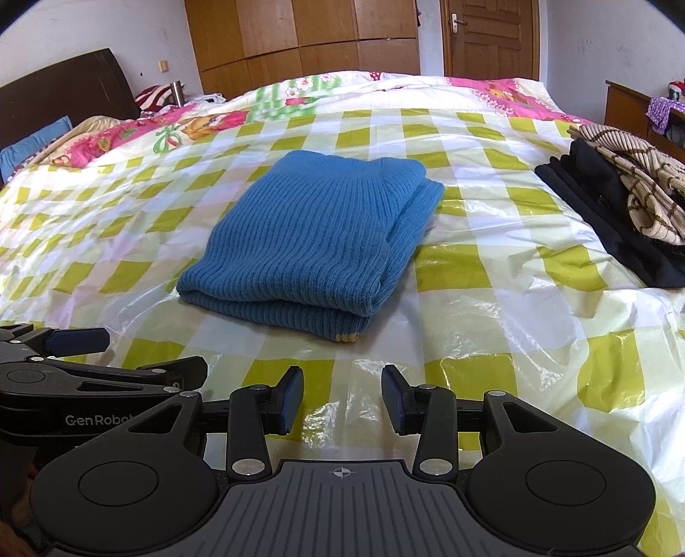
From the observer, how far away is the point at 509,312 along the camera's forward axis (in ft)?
0.643

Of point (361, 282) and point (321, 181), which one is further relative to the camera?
point (321, 181)

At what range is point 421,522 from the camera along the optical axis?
0.043m

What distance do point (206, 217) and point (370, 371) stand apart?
0.952 feet

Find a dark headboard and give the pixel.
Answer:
(64,99)

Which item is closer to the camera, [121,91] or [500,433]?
[500,433]

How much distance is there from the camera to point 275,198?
0.287 m

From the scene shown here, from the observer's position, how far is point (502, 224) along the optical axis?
0.274 meters

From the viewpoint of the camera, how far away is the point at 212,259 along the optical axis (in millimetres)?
256

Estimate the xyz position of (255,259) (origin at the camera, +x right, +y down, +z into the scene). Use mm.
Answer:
(-67, -29, 235)

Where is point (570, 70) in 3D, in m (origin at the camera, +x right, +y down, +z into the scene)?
(1.807, -1.803, 1.557)

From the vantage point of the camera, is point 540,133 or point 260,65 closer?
point 540,133

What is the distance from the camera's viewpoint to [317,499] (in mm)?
49

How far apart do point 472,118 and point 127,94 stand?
1701 millimetres

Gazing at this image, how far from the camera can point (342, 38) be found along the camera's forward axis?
5.563 feet

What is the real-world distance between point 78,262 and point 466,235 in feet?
1.592

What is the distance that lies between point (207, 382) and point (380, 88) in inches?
36.76

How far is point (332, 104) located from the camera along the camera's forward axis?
59.9 centimetres
